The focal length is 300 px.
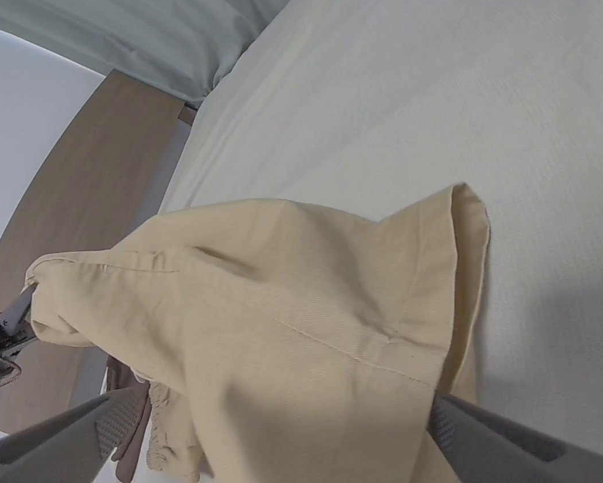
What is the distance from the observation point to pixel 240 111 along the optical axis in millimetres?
634

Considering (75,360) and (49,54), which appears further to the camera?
(49,54)

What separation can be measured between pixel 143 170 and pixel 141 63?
1.771 feet

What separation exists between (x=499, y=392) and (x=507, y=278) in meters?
0.05

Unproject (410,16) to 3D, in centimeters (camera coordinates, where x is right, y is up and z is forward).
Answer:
(11.8, 23.3, 25.8)

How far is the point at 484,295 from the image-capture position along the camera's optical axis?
0.415 ft

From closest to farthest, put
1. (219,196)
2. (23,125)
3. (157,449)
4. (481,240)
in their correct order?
(481,240) → (157,449) → (219,196) → (23,125)

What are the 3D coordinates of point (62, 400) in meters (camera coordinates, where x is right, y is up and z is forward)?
(-0.719, -0.486, 0.661)

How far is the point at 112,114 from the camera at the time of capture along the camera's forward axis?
1.05 metres

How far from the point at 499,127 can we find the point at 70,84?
1.59 m

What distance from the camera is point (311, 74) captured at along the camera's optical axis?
1.307ft

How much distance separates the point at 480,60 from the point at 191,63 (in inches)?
51.69

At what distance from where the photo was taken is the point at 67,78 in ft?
3.33

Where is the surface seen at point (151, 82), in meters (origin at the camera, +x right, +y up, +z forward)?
(-0.685, 0.745, 1.172)

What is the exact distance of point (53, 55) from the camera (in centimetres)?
98.5

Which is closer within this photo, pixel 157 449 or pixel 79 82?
pixel 157 449

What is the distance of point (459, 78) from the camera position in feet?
0.59

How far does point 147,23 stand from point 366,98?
1243 millimetres

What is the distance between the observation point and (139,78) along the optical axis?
1149mm

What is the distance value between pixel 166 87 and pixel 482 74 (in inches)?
55.93

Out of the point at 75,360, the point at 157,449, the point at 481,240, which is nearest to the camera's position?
the point at 481,240

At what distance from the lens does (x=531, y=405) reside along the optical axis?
92mm

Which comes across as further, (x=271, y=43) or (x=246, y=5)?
(x=246, y=5)
